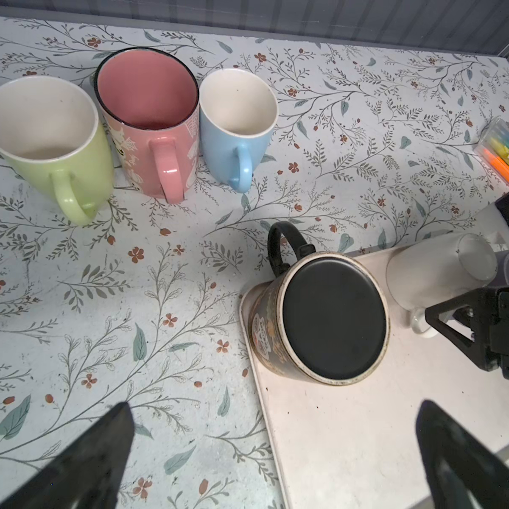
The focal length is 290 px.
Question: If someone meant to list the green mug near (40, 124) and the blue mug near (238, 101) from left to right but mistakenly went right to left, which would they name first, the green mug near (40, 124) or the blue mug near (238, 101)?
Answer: the blue mug

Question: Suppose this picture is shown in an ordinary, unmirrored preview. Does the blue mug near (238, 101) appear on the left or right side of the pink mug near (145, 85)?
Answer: right

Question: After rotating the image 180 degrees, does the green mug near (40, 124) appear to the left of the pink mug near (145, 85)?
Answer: no

